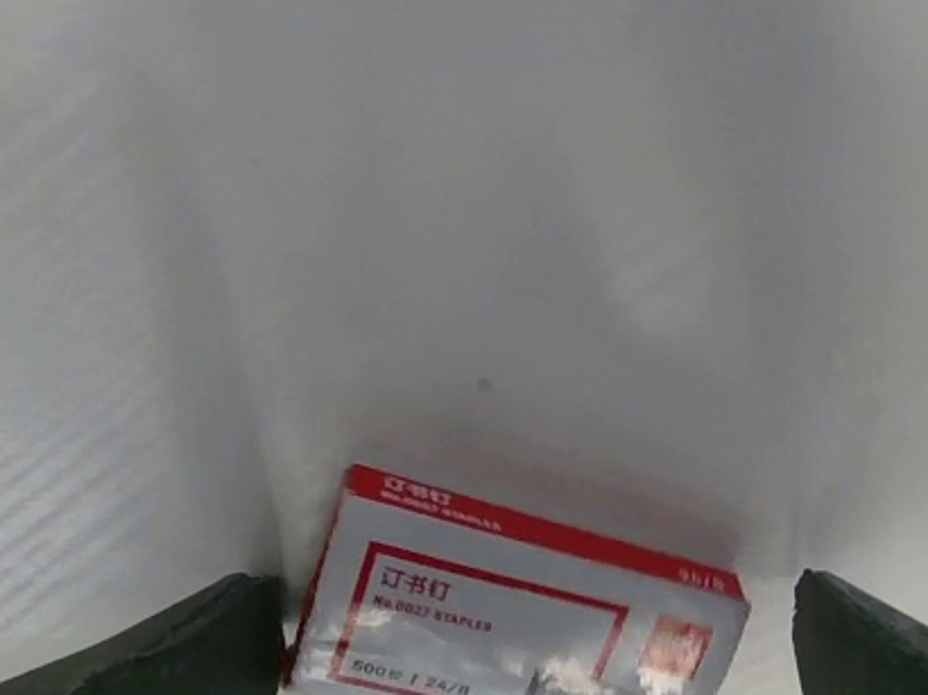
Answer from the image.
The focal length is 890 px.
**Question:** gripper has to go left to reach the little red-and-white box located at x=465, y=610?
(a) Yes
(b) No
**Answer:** a

